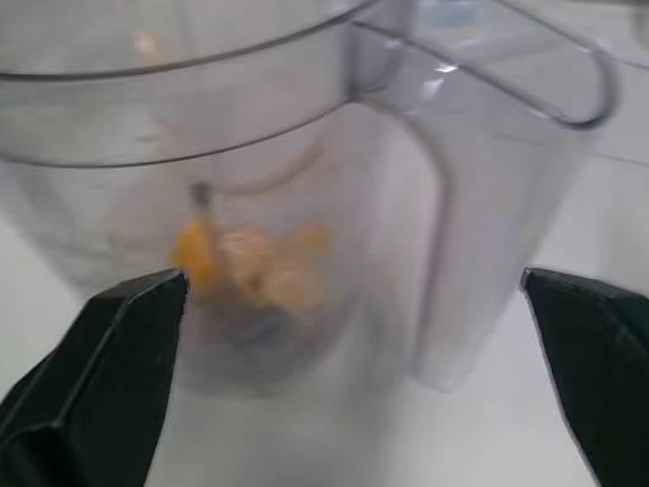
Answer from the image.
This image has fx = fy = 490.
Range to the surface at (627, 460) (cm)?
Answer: About 6.9 centimeters.
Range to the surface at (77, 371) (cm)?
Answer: About 6.0 centimeters.
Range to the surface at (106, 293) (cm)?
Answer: About 7.6 centimeters.
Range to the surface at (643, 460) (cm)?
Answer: About 6.5 centimeters.
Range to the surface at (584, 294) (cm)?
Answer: About 7.9 centimeters.
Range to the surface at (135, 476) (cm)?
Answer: About 7.0 centimeters.
